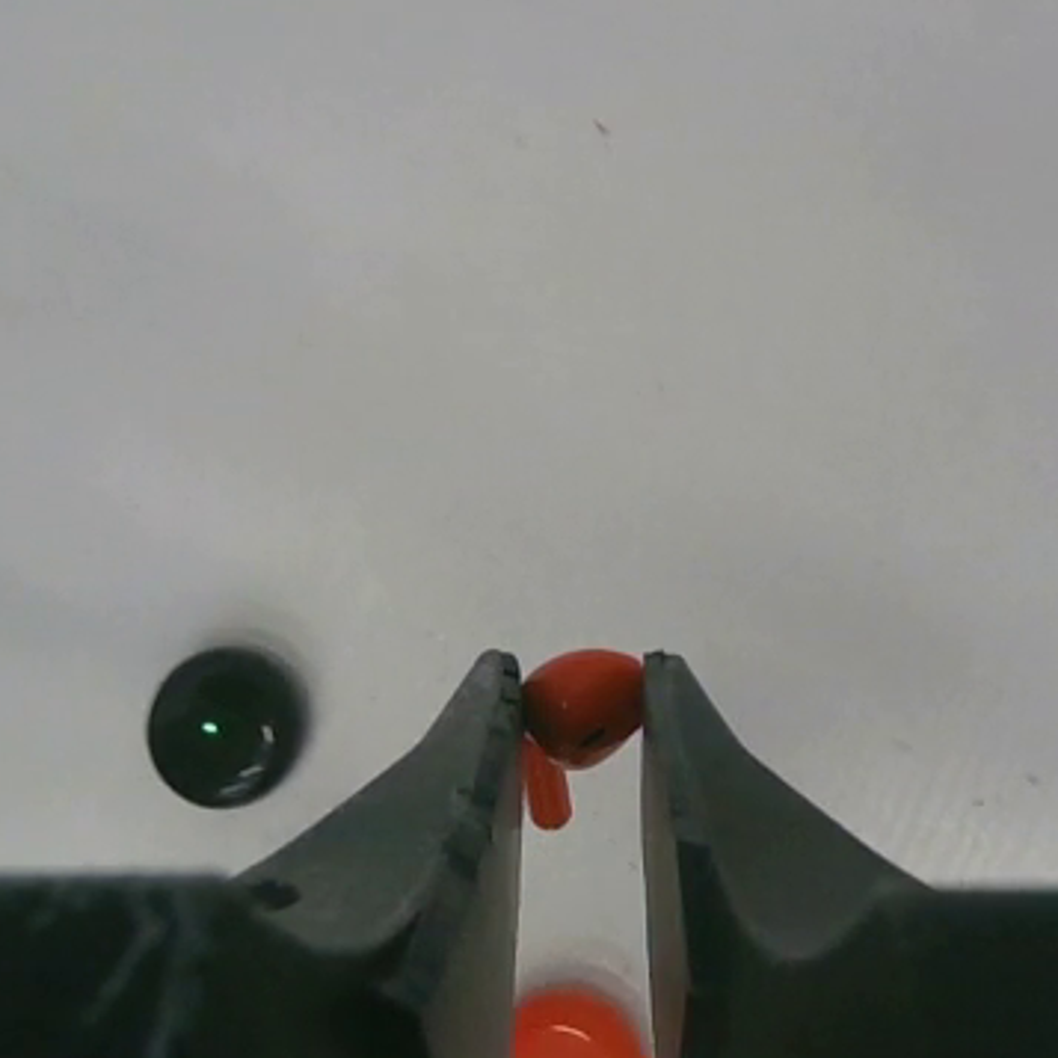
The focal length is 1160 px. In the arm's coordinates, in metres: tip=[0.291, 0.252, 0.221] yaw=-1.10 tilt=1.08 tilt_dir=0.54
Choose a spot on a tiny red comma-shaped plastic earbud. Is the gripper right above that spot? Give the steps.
Tiny red comma-shaped plastic earbud: pixel (585, 700)
Going straight down, the gripper lands at: (586, 678)
Offset right in the image ~ 0.001 m
Offset up in the image ~ -0.004 m
Image right, in the arm's axes = (cos(yaw), sin(yaw)) = (cos(-1.10), sin(-1.10)) = (0.454, -0.891)
Image up, in the arm's axes = (-sin(yaw), cos(yaw)) = (0.891, 0.454)
Move = offset right * image right + offset up * image up = 0.001 * (0.454, -0.891) + (-0.004) * (0.891, 0.454) = (-0.003, -0.003) m
Goal = tip + move = (0.291, 0.252) + (-0.003, -0.003) = (0.288, 0.249) m
Distance to move = sqrt((-0.003)**2 + (-0.003)**2) = 0.004 m
Lined up (within 0.02 m)? 0.004 < 0.02, so yes
